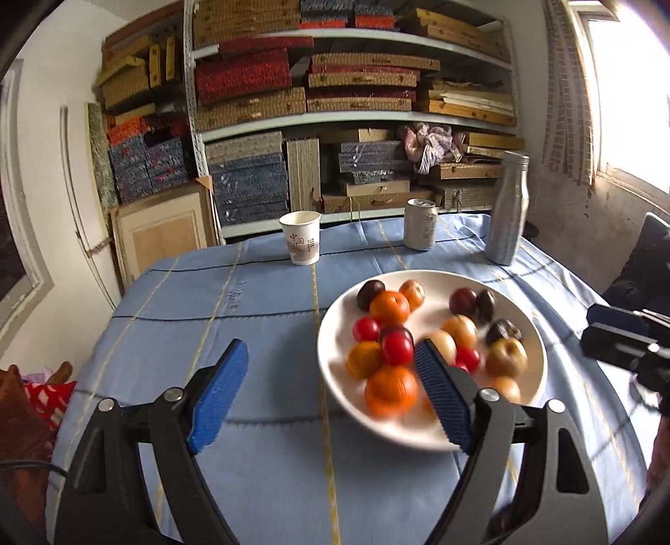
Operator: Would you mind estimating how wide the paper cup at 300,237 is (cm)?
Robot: about 5.9 cm
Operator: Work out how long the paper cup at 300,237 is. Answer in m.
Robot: about 0.101 m
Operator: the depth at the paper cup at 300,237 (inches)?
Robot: about 16.8 in
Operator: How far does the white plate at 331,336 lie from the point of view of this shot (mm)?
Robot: about 269 mm
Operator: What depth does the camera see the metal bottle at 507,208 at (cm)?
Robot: about 36.4 cm
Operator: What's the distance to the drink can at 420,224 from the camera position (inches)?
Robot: about 17.5 in
